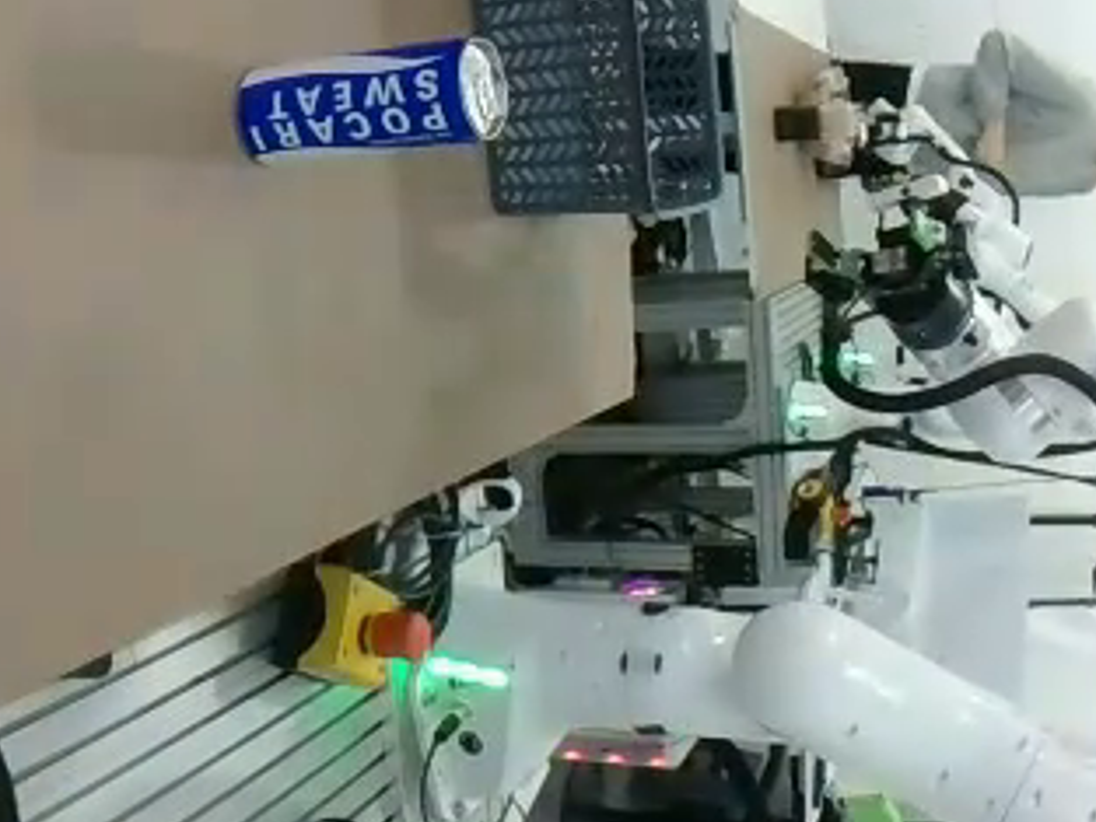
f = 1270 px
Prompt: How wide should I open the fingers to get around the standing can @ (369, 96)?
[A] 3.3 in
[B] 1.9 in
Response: B

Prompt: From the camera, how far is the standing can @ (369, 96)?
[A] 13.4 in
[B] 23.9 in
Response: B

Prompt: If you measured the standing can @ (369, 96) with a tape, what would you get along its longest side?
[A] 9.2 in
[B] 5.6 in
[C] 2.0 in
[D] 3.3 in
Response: B

